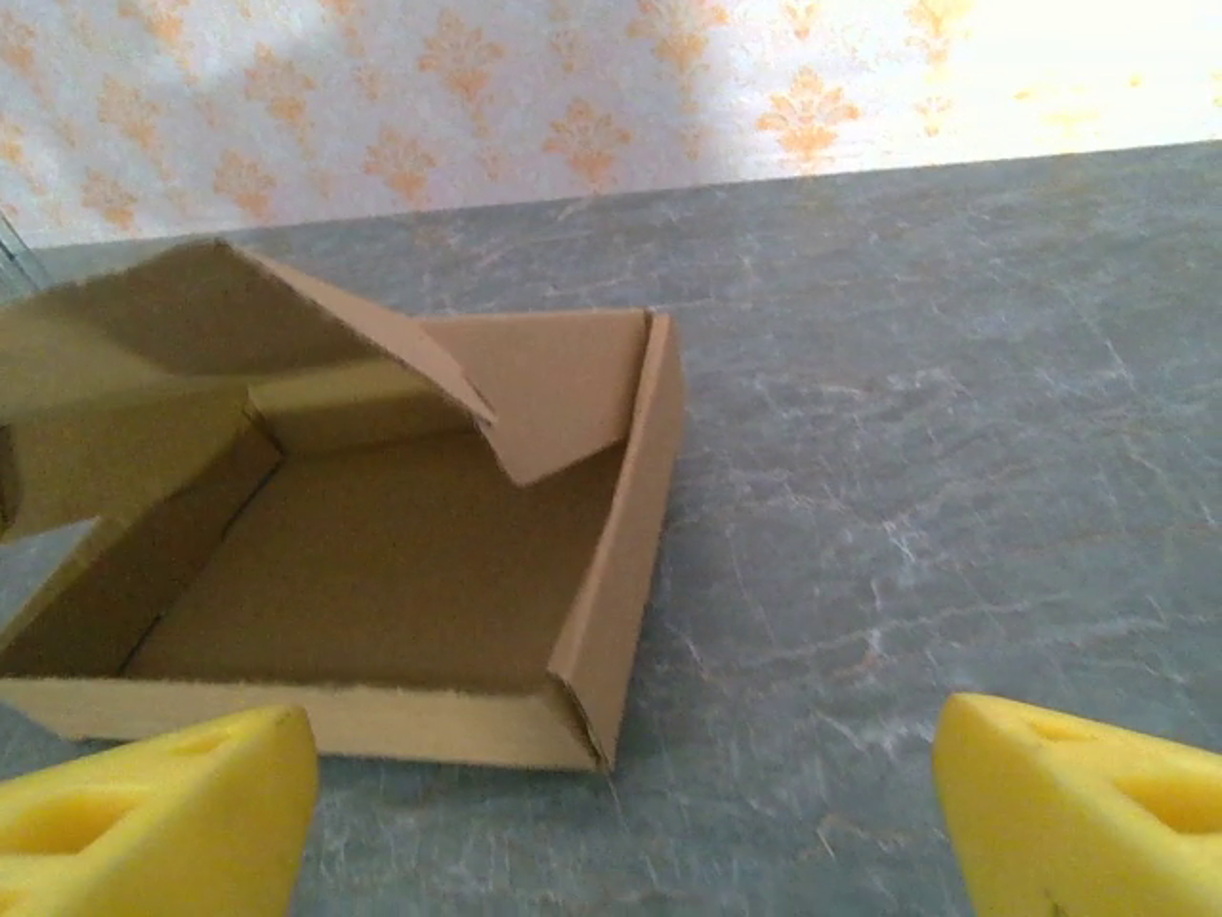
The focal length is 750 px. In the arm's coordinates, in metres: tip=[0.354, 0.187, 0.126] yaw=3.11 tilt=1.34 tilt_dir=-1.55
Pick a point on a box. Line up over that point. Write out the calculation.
Box: pixel (382, 554)
Where the gripper would land: below the image
Gap right in the image ≈ -0.114 m
Gap up in the image ≈ 0.144 m
Image right, in the arm's axes = (cos(yaw), sin(yaw)) = (cos(3.11), sin(3.11)) = (-1.000, 0.032)
Image up, in the arm's axes = (-sin(yaw), cos(yaw)) = (-0.032, -1.000)
Move = gap right * image right + gap up * image up = -0.114 * (-1.000, 0.032) + 0.144 * (-0.032, -1.000) = (0.109, -0.148) m
Goal = tip + move = (0.354, 0.187) + (0.109, -0.148) = (0.463, 0.039) m
Distance to move = sqrt(0.109^2 + (-0.148)^2) = 0.184 m
Lined up before the move (within 0.02 m)? 0.184 >= 0.02, so no
